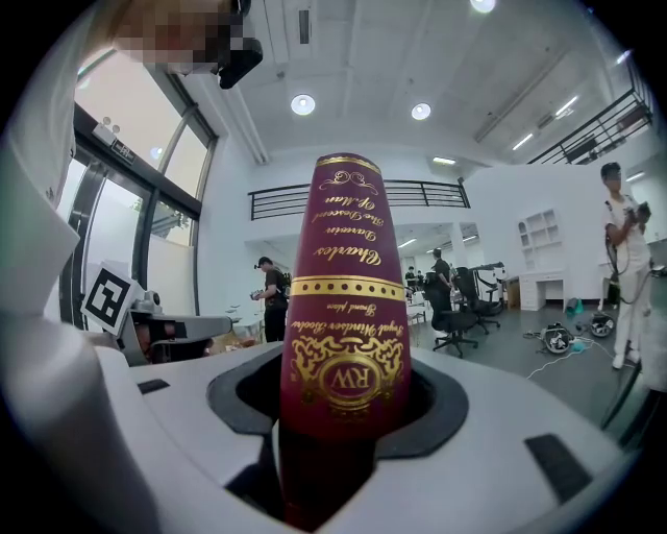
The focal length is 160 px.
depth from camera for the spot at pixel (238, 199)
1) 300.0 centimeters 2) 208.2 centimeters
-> 1
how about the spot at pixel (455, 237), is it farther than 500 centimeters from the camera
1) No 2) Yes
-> 1
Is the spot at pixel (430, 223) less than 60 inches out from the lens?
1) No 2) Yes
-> 1
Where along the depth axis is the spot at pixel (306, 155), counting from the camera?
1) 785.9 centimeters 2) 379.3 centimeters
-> 2
